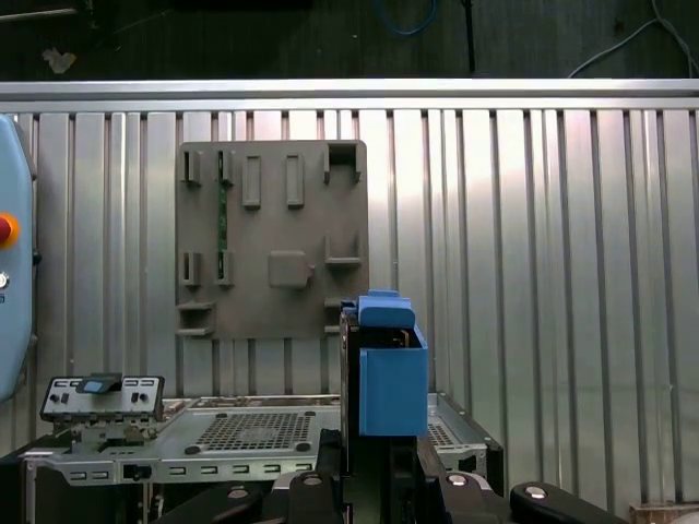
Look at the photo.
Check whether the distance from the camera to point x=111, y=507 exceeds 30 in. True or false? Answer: False
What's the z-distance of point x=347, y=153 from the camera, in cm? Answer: 46 cm
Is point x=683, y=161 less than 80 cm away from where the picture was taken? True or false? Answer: True
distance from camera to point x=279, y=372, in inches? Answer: 19 in
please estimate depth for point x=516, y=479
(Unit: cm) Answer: 48 cm
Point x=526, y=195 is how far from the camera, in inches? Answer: 19 in
